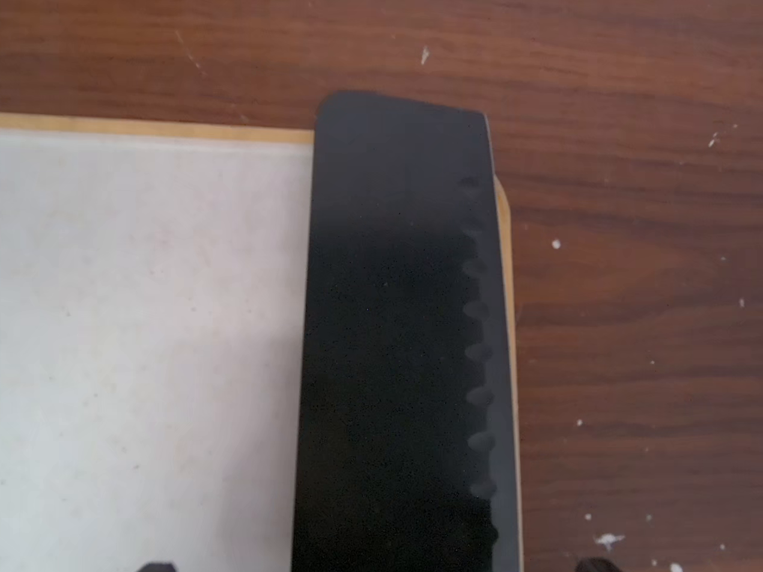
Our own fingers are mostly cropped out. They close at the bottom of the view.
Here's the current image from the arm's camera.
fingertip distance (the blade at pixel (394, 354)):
5.6 centimeters.
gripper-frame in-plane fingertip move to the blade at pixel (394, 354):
Right: 1.0 centimeters / up: 2.9 centimeters.
